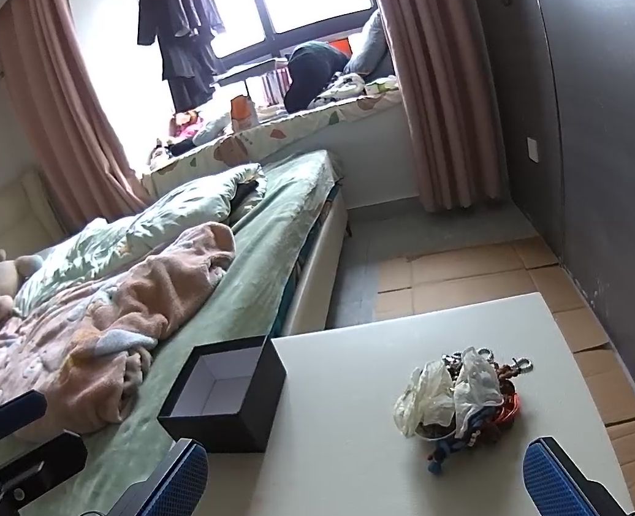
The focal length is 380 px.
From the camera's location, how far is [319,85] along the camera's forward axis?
1963 millimetres

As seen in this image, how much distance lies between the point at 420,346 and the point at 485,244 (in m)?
1.175

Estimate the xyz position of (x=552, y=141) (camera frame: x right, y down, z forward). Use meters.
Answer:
(0.728, -0.415, 1.013)

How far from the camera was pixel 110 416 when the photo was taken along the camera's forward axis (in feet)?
1.427

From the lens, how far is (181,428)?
330 millimetres

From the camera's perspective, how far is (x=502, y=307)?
1.299 ft

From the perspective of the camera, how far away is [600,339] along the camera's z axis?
786 mm

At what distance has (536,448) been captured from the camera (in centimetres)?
8.4

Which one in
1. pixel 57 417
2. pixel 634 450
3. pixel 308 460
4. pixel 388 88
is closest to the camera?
pixel 308 460

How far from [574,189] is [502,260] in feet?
1.407

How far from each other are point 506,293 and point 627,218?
52.5 cm

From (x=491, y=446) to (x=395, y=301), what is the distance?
3.358 ft

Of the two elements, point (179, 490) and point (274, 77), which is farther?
point (274, 77)

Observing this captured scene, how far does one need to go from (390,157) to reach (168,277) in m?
1.386

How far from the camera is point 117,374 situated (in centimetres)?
46.8

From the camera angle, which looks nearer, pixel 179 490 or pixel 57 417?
pixel 179 490

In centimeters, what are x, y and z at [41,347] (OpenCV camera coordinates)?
(-59.5, 15.0, 63.2)

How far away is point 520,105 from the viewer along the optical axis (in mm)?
1243

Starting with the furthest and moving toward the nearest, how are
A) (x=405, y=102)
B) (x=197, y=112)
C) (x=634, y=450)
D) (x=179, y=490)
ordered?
(x=197, y=112)
(x=405, y=102)
(x=634, y=450)
(x=179, y=490)

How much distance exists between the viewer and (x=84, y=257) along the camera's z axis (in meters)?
1.184

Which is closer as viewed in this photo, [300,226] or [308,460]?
[308,460]

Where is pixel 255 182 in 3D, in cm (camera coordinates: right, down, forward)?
(-19.6, -23.8, 116.3)

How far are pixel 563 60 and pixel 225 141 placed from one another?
5.185 feet
